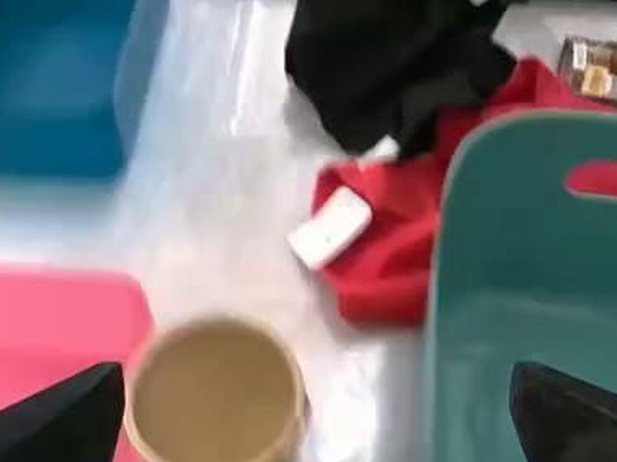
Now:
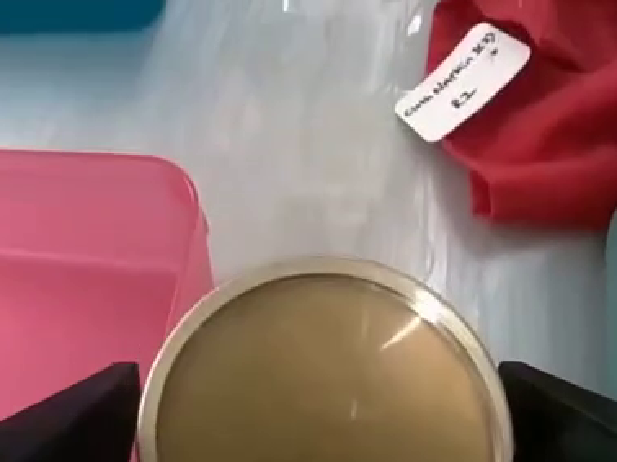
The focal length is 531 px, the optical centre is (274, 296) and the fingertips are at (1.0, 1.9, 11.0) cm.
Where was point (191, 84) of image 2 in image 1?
[144, 220]
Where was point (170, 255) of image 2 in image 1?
[125, 344]
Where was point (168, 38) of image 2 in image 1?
[129, 186]
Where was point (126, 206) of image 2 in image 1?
[98, 309]
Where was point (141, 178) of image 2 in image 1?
[111, 292]
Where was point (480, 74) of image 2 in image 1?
[341, 220]
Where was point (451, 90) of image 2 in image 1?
[323, 231]
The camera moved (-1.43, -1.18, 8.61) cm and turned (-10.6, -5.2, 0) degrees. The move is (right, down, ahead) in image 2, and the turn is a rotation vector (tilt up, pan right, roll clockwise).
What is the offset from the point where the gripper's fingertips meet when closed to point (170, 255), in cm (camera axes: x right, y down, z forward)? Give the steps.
Same point in image 1: (125, 344)
Lens distortion: small, but the parallax is too slight for a reliable depth
Estimated depth ≈ 20.9 cm
Right of the camera = (x - centre x) × depth / focal length = (170 - 274) × 20.9 / 531 = -4.1 cm
Down from the camera = (y - centre y) × depth / focal length = (255 - 296) × 20.9 / 531 = -1.6 cm
From the fingertips = (right, down, depth) - fingertips = (-4.1, -1.6, 20.9) - (1.0, 1.9, 11.0) = (-5.1, -3.5, 9.9) cm
Between the fingers? no
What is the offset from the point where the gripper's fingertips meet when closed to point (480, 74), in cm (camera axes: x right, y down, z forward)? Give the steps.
Same point in image 1: (341, 220)
Lens distortion: small
Corrected for the turn = (341, 220) rotated by (10.6, 5.2, 0) degrees = (395, 114)
Shift in x = 395 - 480 = -85 px
Pixels from centre = 395 - 274 = 121 px
Depth = (focal length × move right - pixels from centre × move ahead) / shift = (531 × (-1.43) - 121 × 8.61) / (-85) = (-759.33 - 1041.81) / (-85) = -1801.14 / (-85) = 21.2 cm
Right of the camera ≈ 8.3 cm
Down from the camera ≈ -9.0 cm
From the fingertips = (right, down, depth) - fingertips = (8.3, -9.0, 21.2) - (1.0, 1.9, 11.0) = (7.3, -10.9, 10.2) cm
Between the fingers? no
